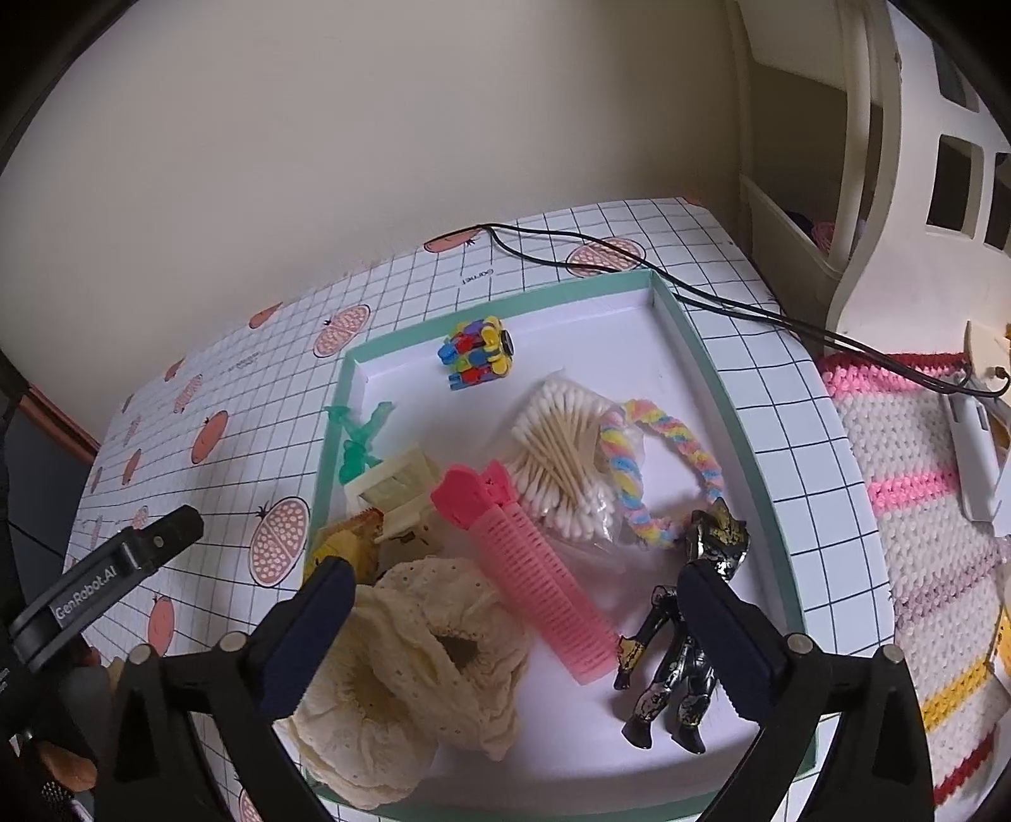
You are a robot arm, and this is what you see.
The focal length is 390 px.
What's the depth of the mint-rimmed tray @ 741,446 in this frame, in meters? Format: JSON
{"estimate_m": 0.165}
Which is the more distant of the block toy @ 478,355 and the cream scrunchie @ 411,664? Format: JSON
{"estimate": "block toy"}
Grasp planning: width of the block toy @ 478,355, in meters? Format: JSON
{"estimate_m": 0.045}
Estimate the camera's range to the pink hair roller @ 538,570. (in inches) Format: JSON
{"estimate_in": 6.0}
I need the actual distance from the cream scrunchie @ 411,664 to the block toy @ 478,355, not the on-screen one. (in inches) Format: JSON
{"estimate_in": 6.7}
